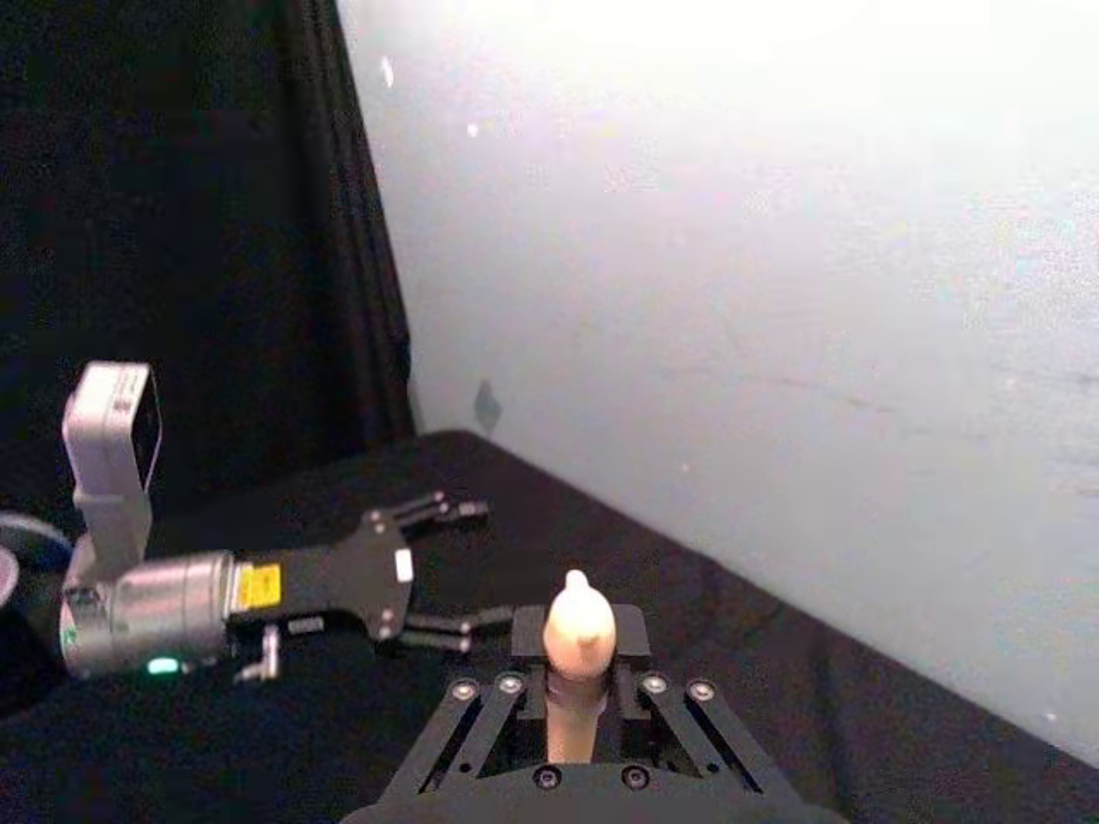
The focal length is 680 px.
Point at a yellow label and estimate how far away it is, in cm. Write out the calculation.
Location: (261, 582)
Opposite edges: (237, 587), (280, 587)
Size in pixels = 280 - 237 = 43 px
Real size ~ 2.3 cm
Depth = focal length * real size / size in pixels = 680 * 2.3 / 43 = 36.4 cm
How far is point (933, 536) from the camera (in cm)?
42.0
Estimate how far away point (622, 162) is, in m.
0.55
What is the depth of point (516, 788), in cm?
9.6
